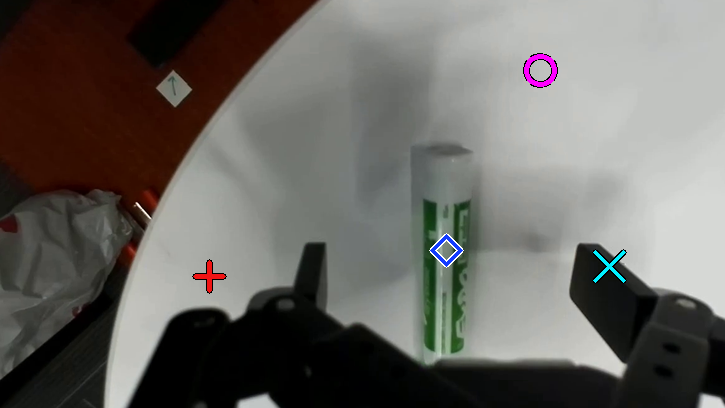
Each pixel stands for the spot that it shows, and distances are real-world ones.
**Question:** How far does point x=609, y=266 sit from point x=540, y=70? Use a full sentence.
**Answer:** Taking depth into account, point x=540, y=70 and point x=609, y=266 are 7.4 cm apart.

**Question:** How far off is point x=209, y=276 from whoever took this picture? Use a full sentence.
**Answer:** The image puts point x=209, y=276 at a depth of 19.2 cm.

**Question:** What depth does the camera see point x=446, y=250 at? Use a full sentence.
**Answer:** Point x=446, y=250 has a depth from the camera of 16.7 cm.

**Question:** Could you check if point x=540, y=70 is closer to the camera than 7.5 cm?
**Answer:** nope

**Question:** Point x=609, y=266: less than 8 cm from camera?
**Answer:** nope

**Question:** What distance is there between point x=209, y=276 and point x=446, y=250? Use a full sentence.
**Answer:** The distance separating point x=209, y=276 and point x=446, y=250 is roughly 9.9 cm.

